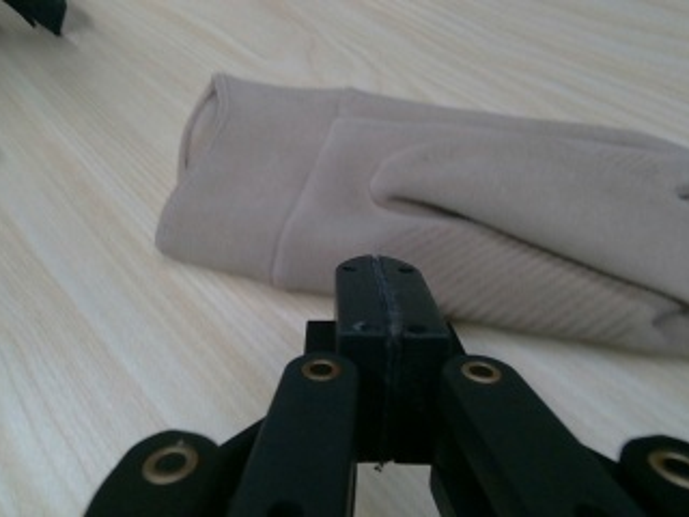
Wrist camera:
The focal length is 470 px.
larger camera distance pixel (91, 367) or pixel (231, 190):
pixel (231, 190)
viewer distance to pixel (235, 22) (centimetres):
22.6
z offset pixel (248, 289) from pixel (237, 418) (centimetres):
2.1
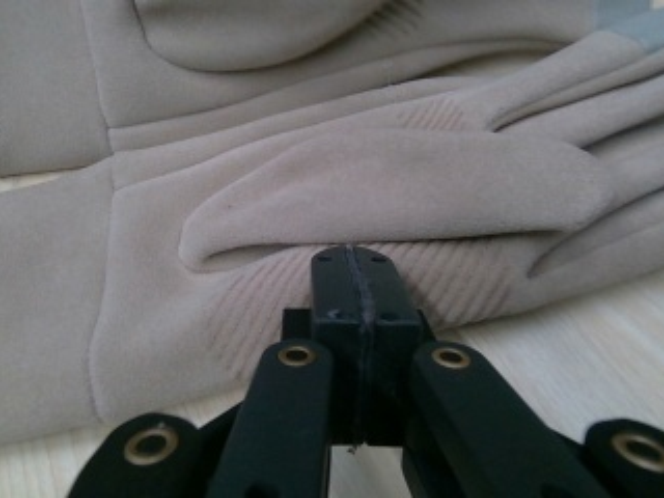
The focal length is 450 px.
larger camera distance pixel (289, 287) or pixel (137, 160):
pixel (137, 160)
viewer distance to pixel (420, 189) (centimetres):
10.5
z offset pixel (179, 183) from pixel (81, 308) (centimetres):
3.1
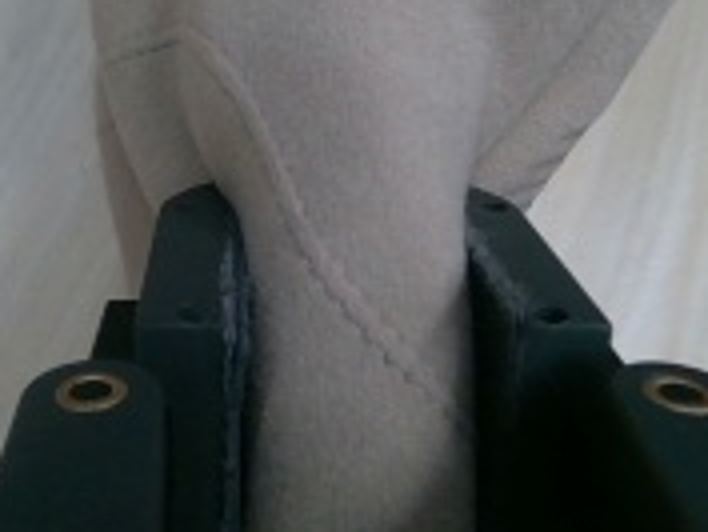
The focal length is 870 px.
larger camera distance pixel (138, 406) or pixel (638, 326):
pixel (638, 326)
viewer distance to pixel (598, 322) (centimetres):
8.1
